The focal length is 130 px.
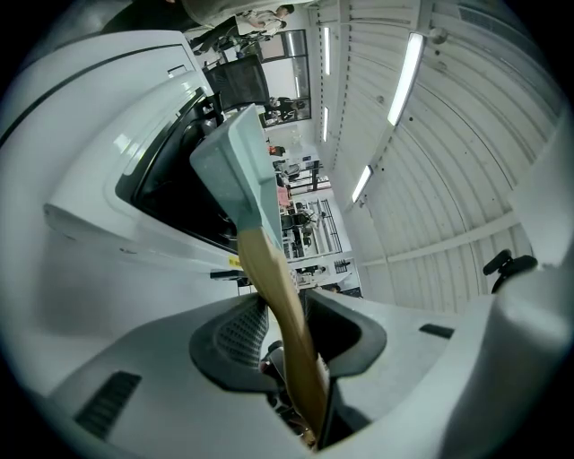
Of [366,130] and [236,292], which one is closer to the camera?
[236,292]

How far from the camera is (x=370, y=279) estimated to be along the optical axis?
11.235 feet

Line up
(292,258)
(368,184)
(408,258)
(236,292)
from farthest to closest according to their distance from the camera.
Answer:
(292,258), (368,184), (408,258), (236,292)

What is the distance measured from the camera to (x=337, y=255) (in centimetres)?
385.2

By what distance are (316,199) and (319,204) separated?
214mm

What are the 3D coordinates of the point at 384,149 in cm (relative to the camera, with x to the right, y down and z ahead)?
(180.6, -145.0, 198.6)

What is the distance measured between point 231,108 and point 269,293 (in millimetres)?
1697

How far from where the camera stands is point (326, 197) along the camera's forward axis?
13.872 ft

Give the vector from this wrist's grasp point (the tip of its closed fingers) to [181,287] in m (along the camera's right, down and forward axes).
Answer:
(-0.169, 0.039, 0.056)

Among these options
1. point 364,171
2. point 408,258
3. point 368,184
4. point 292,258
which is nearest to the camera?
point 408,258

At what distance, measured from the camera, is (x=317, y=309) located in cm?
7.6

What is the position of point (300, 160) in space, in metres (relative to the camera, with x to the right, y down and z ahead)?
(0.463, -2.380, 4.481)

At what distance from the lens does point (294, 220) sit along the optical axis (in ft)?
11.999

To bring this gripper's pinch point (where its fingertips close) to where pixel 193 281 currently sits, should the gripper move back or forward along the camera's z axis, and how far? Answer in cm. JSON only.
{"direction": "forward", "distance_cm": 8.3}

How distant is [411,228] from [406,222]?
0.129 m

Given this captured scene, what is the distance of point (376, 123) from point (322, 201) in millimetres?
2630

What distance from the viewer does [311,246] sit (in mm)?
3928

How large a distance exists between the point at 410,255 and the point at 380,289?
1.744 meters

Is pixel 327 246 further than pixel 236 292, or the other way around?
pixel 327 246

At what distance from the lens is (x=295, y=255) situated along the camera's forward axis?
376.2 cm

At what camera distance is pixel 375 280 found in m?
3.198

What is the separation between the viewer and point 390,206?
2263mm

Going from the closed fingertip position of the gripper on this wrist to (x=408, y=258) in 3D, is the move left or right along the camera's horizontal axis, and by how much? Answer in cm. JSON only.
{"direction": "right", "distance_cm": 217.0}

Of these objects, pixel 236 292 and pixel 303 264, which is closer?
pixel 236 292

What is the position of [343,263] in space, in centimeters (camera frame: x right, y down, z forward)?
(177.4, 113.9, 402.1)

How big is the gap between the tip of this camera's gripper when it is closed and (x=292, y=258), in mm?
3742

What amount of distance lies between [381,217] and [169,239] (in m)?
3.374
